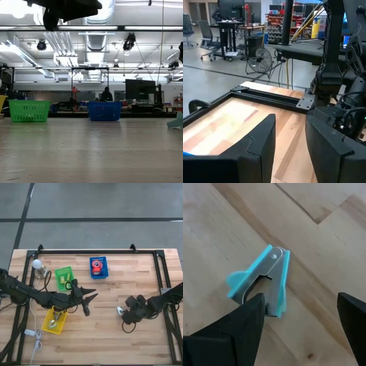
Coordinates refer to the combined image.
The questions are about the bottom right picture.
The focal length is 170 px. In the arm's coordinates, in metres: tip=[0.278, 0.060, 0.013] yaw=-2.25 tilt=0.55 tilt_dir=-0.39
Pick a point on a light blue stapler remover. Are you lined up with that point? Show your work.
Light blue stapler remover: pixel (261, 279)
Spot straight below the gripper: (307, 302)
Offset right in the picture ~ -0.036 m
Offset up in the picture ~ 0.017 m
Picture right, in the arm's axes = (cos(yaw), sin(yaw)) = (cos(-2.25), sin(-2.25)) = (-0.628, -0.778)
Picture up, in the arm's axes = (-sin(yaw), cos(yaw)) = (0.778, -0.628)
Move = offset right * picture right + offset up * picture up = -0.036 * (-0.628, -0.778) + 0.017 * (0.778, -0.628) = (0.036, 0.017) m
Goal = tip + move = (0.278, 0.060) + (0.036, 0.017) = (0.314, 0.077) m
Distance to move = sqrt(0.036**2 + 0.017**2) = 0.040 m
Lined up (within 0.02 m)? 0.040 >= 0.02, so no
